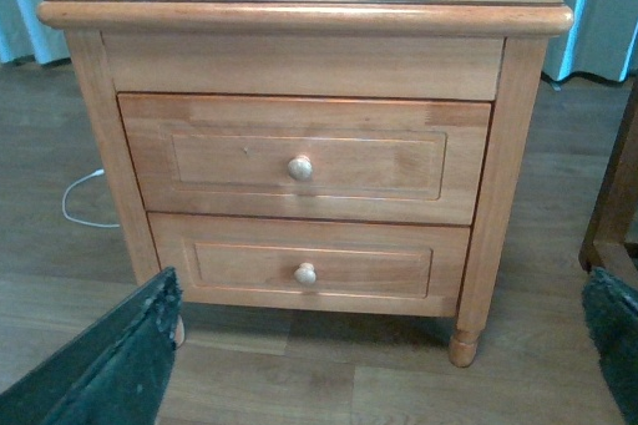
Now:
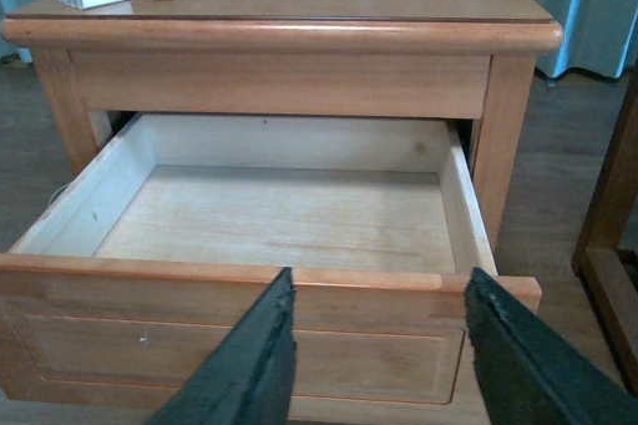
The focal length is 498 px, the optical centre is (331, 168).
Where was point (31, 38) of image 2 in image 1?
[67, 19]
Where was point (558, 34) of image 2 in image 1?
[569, 17]
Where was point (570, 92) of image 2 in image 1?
[574, 96]
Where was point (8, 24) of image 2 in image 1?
[46, 6]
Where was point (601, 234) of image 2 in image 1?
[608, 228]
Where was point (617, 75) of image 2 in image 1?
[621, 79]
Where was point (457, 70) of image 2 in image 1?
[472, 52]
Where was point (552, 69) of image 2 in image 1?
[557, 72]
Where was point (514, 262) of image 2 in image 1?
[523, 255]
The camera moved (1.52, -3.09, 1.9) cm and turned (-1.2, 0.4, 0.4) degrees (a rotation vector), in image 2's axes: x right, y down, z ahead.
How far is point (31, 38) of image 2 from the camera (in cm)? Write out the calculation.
Same point in image 1: (67, 19)
Lens distortion: small
With the camera's turn undone = (67, 19) rotated by (1.2, -0.4, -0.4) degrees = (60, 9)
Disparity in x = 60 − 31 = 29 px
Pixels from centre = 60 − 331 = -271 px
Depth = (focal length × move right − pixels from centre × move ahead) / disparity = (498 × 1.52 − (-271) × 1.9) / 29 = (756.96 − (-514.9)) / 29 = 1271.86 / 29 = 43.9 cm
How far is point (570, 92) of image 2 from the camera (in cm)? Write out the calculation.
Same point in image 1: (574, 96)
Lens distortion: small
With the camera's turn undone = (574, 96) rotated by (1.2, -0.4, -0.4) degrees = (570, 84)
Disparity in y = 84 − 92 = -8 px, too small to triangulate
Estimated depth ≈ 148.4 cm
